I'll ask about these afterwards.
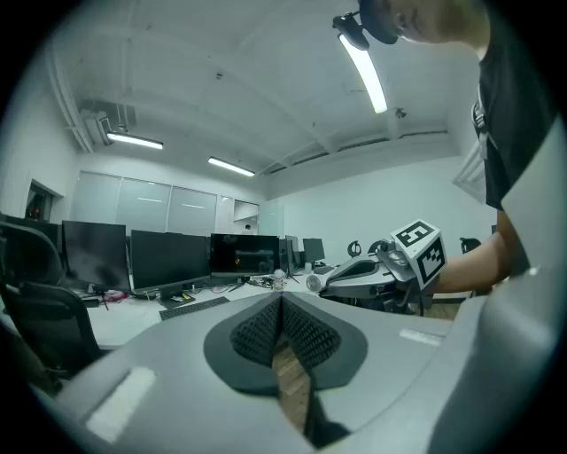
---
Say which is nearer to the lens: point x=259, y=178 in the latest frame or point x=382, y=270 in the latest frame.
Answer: point x=382, y=270 in the latest frame
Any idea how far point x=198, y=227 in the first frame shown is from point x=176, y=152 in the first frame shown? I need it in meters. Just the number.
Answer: 2.03
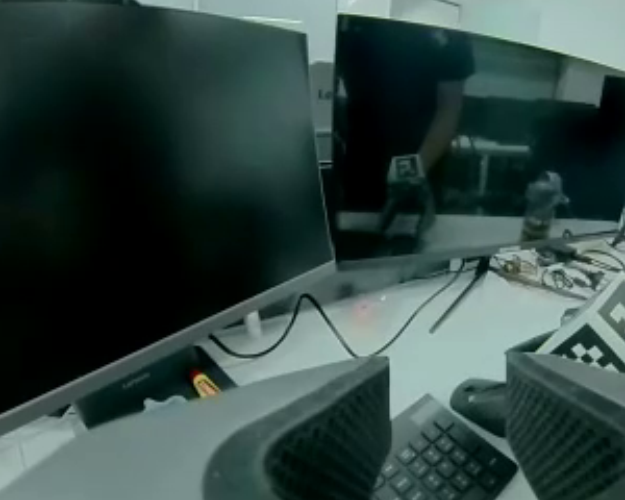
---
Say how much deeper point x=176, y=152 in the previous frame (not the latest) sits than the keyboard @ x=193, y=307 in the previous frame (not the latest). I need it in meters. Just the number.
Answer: 1.99
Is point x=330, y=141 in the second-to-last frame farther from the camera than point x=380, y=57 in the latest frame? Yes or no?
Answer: yes
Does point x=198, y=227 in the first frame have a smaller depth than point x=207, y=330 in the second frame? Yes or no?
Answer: no
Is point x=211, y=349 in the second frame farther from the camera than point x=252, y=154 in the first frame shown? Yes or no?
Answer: no
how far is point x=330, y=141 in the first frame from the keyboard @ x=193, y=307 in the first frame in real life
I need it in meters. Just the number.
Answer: 3.75
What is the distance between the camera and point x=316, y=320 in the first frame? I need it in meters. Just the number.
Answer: 0.07
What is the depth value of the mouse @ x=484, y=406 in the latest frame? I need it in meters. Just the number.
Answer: 0.30
